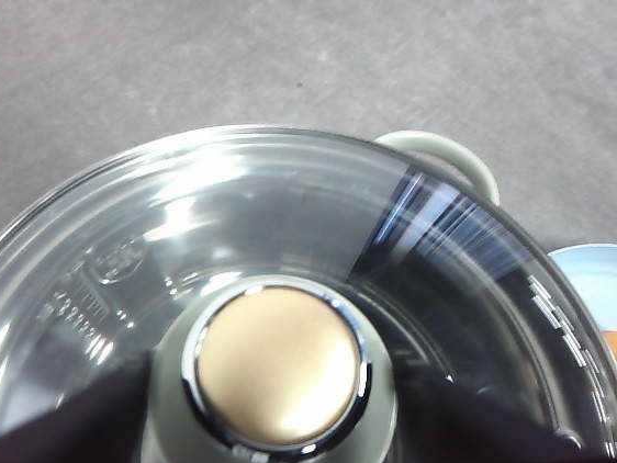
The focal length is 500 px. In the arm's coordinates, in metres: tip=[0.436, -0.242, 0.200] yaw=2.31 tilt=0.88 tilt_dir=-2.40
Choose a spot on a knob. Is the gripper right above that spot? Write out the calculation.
Knob: at (279, 379)
Spot straight below the gripper: (273, 364)
Offset right in the image ≈ 0.002 m
Offset up in the image ≈ -0.007 m
Image right, in the arm's axes = (cos(yaw), sin(yaw)) = (cos(2.31), sin(2.31)) = (-0.674, 0.739)
Image up, in the arm's axes = (-sin(yaw), cos(yaw)) = (-0.739, -0.674)
Move = offset right * image right + offset up * image up = 0.002 * (-0.674, 0.739) + (-0.007) * (-0.739, -0.674) = (0.004, 0.006) m
New position = tip + move = (0.436, -0.242) + (0.004, 0.006) = (0.440, -0.236) m
Length of the move = sqrt(0.004^2 + 0.006^2) = 0.007 m
Lined up (within 0.02 m)? 0.007 < 0.02, so yes
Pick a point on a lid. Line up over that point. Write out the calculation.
Lid: at (245, 219)
Spot straight below the gripper: (273, 364)
Offset right in the image ≈ -0.012 m
Offset up in the image ≈ 0.083 m
Image right, in the arm's axes = (cos(yaw), sin(yaw)) = (cos(2.31), sin(2.31)) = (-0.674, 0.739)
Image up, in the arm's axes = (-sin(yaw), cos(yaw)) = (-0.739, -0.674)
Move = offset right * image right + offset up * image up = -0.012 * (-0.674, 0.739) + 0.083 * (-0.739, -0.674) = (-0.053, -0.065) m
New position = tip + move = (0.436, -0.242) + (-0.053, -0.065) = (0.383, -0.307) m
Length of the move = sqrt((-0.053)^2 + (-0.065)^2) = 0.084 m
Lined up before moving (within 0.02 m)? 0.084 >= 0.02, so no
